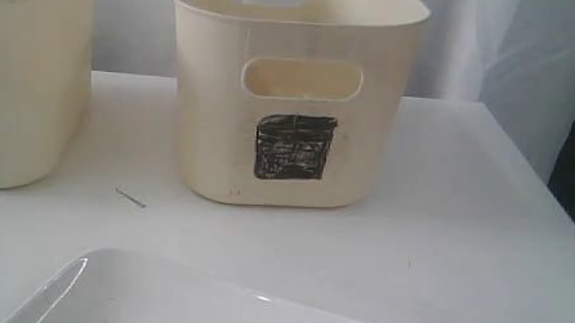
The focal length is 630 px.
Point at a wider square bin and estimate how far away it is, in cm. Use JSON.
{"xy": [276, 138], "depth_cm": 46.4}
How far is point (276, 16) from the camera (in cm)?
65.2
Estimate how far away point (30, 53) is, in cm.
45.0
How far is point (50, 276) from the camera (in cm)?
42.8
